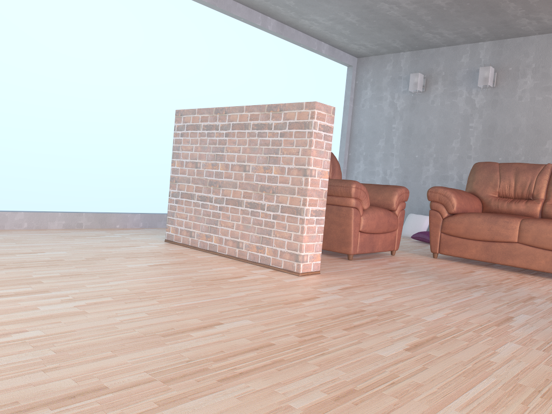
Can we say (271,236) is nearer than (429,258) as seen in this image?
Yes

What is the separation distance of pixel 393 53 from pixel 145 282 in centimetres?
538

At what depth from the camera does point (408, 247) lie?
198 inches

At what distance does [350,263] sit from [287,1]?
3.03 m

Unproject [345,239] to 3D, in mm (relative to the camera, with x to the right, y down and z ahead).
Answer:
(539, 254, 3719)

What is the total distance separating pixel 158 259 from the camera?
3.04 meters

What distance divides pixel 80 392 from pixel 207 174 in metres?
2.44

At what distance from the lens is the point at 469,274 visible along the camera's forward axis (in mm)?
3599

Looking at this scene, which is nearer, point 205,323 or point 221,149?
point 205,323

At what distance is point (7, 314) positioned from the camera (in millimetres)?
1698

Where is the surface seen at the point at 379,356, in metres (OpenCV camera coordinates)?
(0.35, 0.50, 1.62)

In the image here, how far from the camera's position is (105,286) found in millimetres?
2226

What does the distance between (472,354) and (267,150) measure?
1.82m

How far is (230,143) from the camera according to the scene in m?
3.35

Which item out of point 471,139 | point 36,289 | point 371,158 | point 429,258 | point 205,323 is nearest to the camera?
point 205,323

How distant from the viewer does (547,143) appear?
528cm

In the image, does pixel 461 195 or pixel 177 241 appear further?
pixel 461 195

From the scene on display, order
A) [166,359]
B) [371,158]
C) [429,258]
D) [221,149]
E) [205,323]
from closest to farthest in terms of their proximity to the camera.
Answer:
[166,359] < [205,323] < [221,149] < [429,258] < [371,158]

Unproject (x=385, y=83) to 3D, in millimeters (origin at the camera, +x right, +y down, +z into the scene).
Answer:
(1527, -1715, 6654)

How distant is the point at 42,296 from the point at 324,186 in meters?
1.71

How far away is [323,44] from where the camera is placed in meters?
6.36

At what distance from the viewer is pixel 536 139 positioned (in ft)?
17.6

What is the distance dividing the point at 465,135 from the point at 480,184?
1.36 metres
